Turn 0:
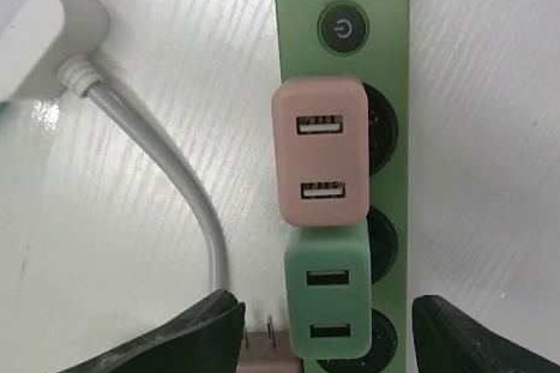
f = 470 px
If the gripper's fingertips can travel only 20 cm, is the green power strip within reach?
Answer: Yes.
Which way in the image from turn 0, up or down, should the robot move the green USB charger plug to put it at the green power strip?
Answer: Up.
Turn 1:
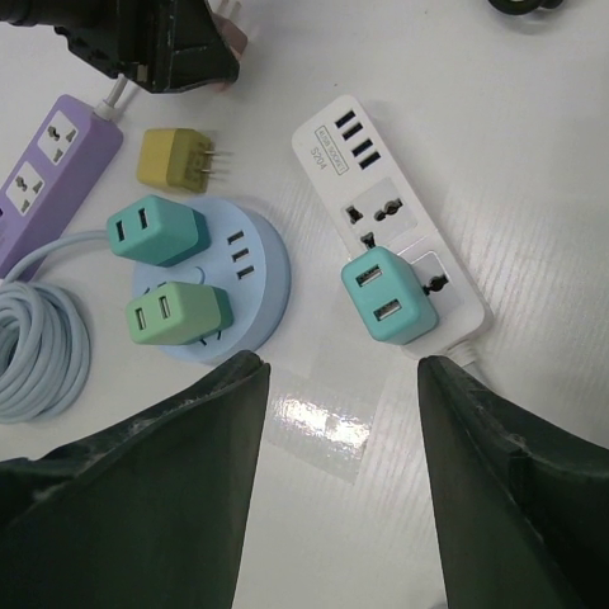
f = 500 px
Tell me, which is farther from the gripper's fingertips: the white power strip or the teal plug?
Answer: The white power strip.
